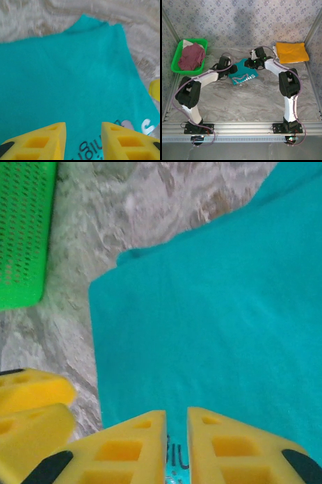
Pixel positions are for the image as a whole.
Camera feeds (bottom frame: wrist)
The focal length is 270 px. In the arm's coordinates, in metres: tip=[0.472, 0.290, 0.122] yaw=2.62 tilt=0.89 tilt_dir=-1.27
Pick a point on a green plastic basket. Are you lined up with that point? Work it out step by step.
Green plastic basket: pixel (10, 228)
Spot straight below the gripper: (287, 387)
Error right in the picture ≈ -0.315 m
Error up in the picture ≈ 0.187 m
Picture right, in the arm's axes = (cos(yaw), sin(yaw)) = (cos(2.62), sin(2.62)) = (-0.867, 0.498)
Picture up, in the arm's axes = (-sin(yaw), cos(yaw)) = (-0.498, -0.867)
Move = error right × picture right + error up × picture up = -0.315 × (-0.867, 0.498) + 0.187 × (-0.498, -0.867) = (0.180, -0.319) m
Target = tip + move = (0.472, 0.290) + (0.180, -0.319) = (0.652, -0.029) m
Distance to move = √(0.180² + (-0.319)²) = 0.366 m
Lined up (within 0.02 m)? 0.366 ≥ 0.02, so no
